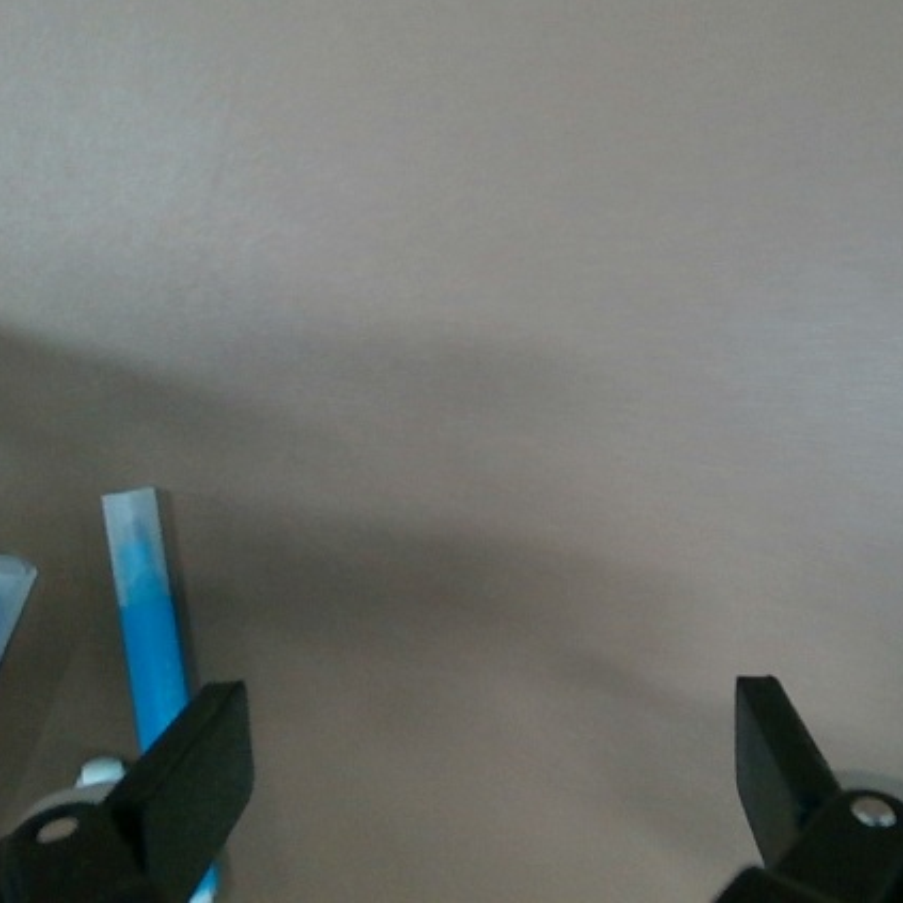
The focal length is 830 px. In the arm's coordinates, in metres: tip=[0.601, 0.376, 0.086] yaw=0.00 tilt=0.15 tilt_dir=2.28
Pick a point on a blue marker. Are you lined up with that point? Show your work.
Blue marker: at (3, 583)
Spot straight below the gripper: (536, 595)
Gap right in the image ≈ -0.165 m
Gap up in the image ≈ 0.003 m
Image right, in the arm's axes = (cos(yaw), sin(yaw)) = (cos(0.00), sin(0.00)) = (1.000, 0.000)
Image up, in the arm's axes = (-sin(yaw), cos(yaw)) = (0.000, 1.000)
Move = gap right × image right + gap up × image up = -0.165 × (1.000, 0.000) + 0.003 × (0.000, 1.000) = (-0.165, 0.003) m
New position = tip + move = (0.601, 0.376) + (-0.165, 0.003) = (0.436, 0.379) m
Length of the move = √((-0.165)² + 0.003²) = 0.165 m
Lined up (within 0.02 m)? 0.165 ≥ 0.02, so no
